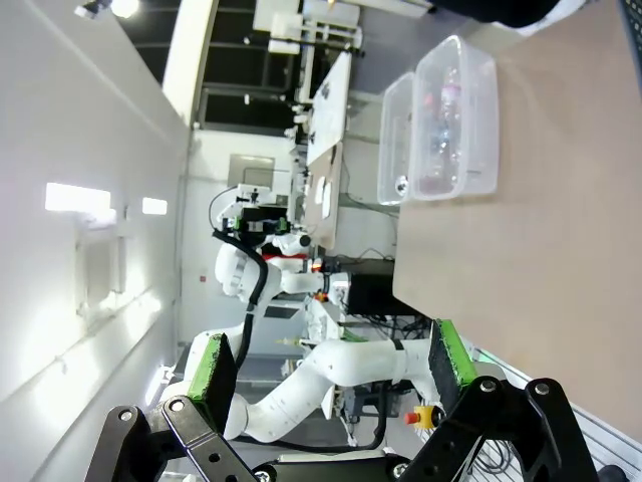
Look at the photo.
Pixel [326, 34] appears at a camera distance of 4.65 meters.
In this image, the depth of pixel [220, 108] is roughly 5.06 meters.
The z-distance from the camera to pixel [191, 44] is 4.52 meters.
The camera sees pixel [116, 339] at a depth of 3.04 meters.
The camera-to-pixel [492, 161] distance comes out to 0.65 meters.
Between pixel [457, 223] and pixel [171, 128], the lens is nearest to pixel [457, 223].
